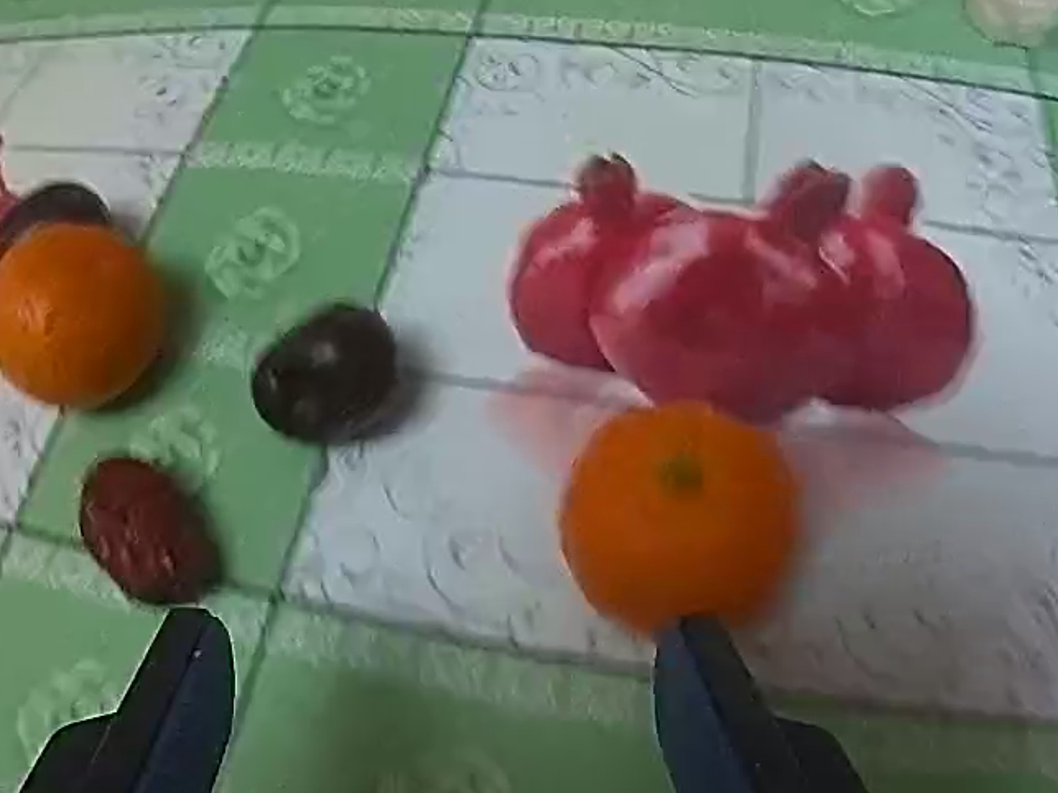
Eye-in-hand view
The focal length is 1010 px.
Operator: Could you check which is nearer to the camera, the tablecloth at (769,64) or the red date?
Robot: The red date
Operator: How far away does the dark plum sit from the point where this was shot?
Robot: About 16 centimeters
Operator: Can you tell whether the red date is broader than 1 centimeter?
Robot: Yep
